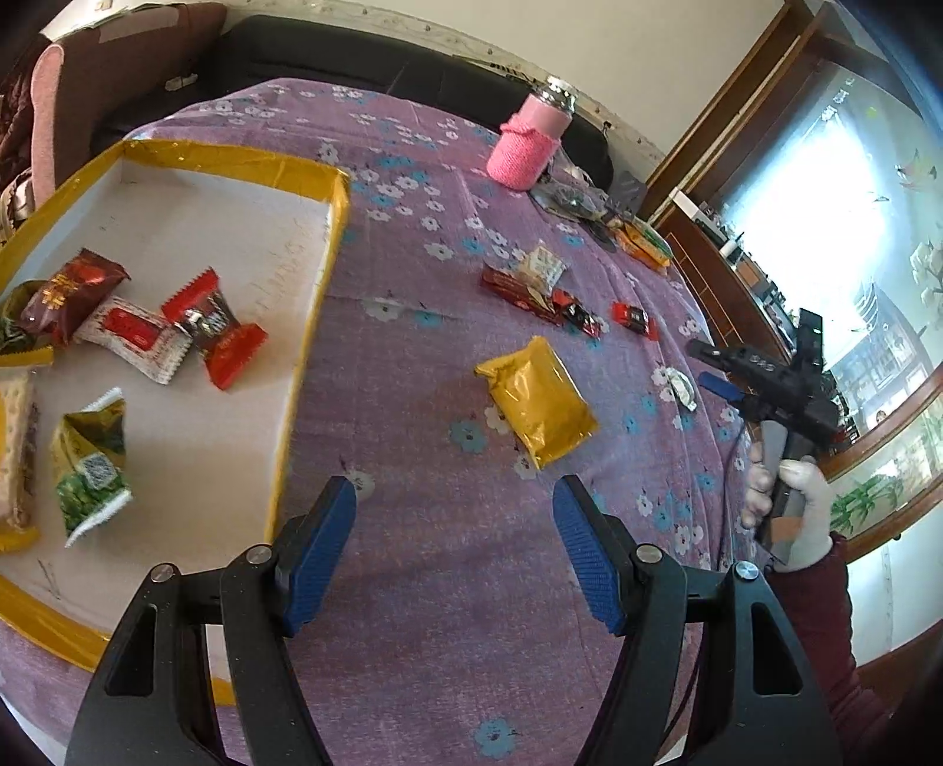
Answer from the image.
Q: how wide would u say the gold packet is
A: About 4.7cm.
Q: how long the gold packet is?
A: Around 7.0cm long.
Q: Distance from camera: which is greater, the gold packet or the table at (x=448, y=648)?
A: The gold packet is more distant.
